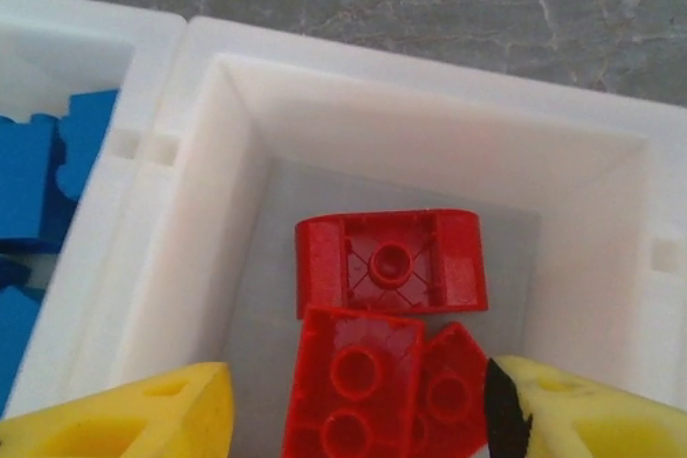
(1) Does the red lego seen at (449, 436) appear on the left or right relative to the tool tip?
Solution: Right
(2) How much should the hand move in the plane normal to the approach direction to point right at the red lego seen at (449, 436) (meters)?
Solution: Right 0.025 meters; down 0.046 meters
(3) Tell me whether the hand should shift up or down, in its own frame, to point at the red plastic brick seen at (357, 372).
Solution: Down
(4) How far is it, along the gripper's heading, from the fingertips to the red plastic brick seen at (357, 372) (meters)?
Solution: Around 0.034 meters
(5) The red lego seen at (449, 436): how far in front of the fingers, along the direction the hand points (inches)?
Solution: Around 1.1 inches
